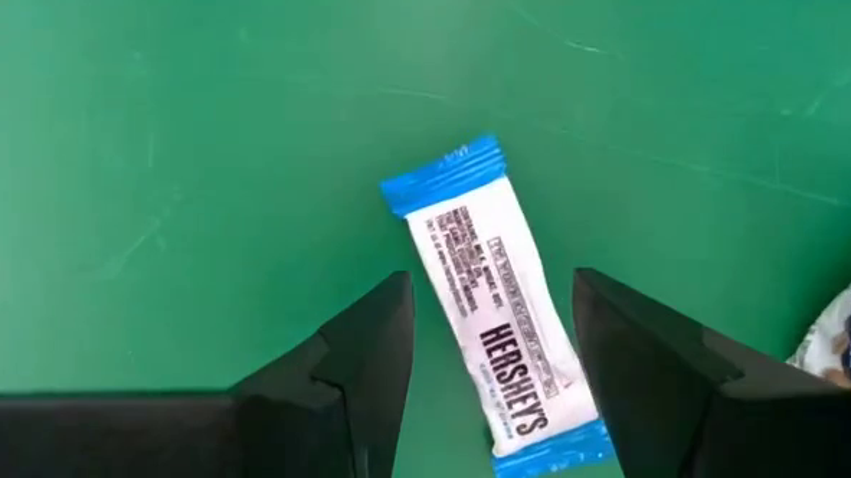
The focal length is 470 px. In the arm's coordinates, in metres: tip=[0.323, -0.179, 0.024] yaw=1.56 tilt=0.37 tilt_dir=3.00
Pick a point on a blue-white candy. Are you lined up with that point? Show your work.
Blue-white candy: pixel (488, 318)
Going straight down, the gripper lands at: (478, 283)
Error right in the picture ~ 0.003 m
Error up in the picture ~ -0.010 m
Picture right, in the arm's axes = (cos(yaw), sin(yaw)) = (cos(1.56), sin(1.56)) = (0.011, 1.000)
Picture up, in the arm's axes = (-sin(yaw), cos(yaw)) = (-1.000, 0.011)
Move = error right * picture right + error up * picture up = 0.003 * (0.011, 1.000) + (-0.010) * (-1.000, 0.011) = (0.010, 0.003) m
New position = tip + move = (0.323, -0.179) + (0.010, 0.003) = (0.333, -0.176) m
Distance to move = sqrt(0.010**2 + 0.003**2) = 0.010 m
Lined up (within 0.02 m)? 0.010 < 0.02, so yes
